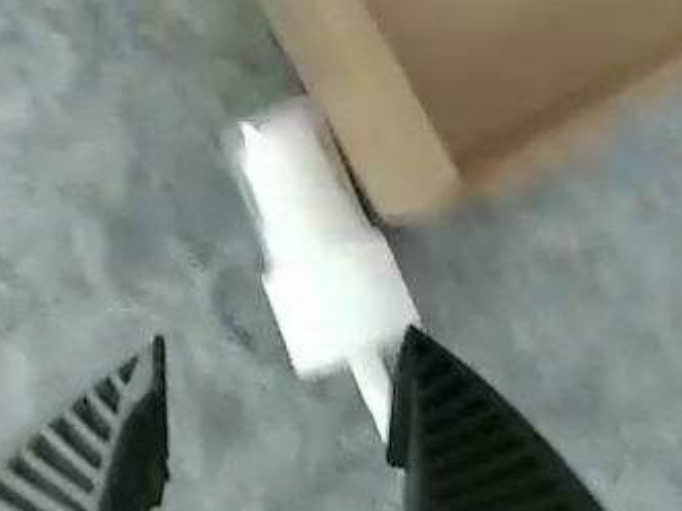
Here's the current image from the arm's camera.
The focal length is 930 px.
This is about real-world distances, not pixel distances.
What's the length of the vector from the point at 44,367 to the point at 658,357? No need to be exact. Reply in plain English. The point at 44,367 and the point at 658,357 sit about 112 millimeters from each other.
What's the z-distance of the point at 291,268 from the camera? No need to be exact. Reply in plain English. Looking through the camera, the point at 291,268 is about 154 millimeters away.
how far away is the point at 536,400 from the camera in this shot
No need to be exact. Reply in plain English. In this image, the depth of the point at 536,400 is roughly 172 millimeters.
